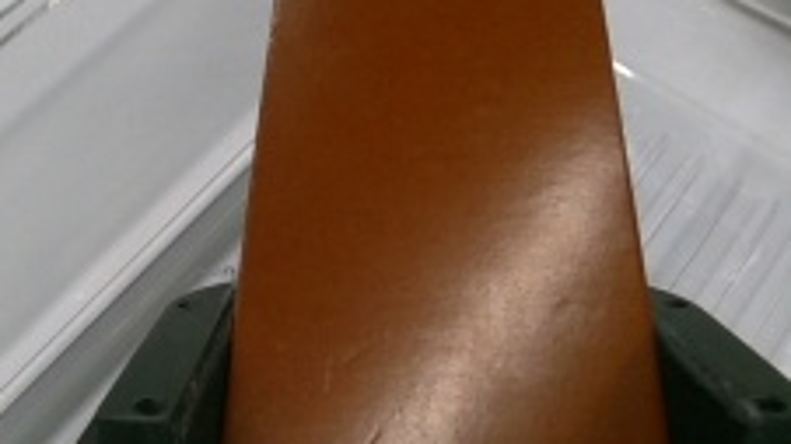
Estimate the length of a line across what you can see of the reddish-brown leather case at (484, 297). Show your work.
True size: about 4.5 cm
Edge pixels: (239, 297), (645, 297)
Apparent size = 645 - 239 = 406 px
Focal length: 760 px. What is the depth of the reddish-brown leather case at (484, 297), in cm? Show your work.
Depth = focal length * true size / apparent size = 760 * 4.5 / 406 = 8.4 cm
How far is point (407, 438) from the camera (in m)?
0.078
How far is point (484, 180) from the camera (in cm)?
8.9
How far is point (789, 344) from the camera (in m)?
0.169
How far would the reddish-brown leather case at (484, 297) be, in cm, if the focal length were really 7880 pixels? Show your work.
Depth = focal length * true size / apparent size = 7880 * 4.5 / 406 = 87.3 cm
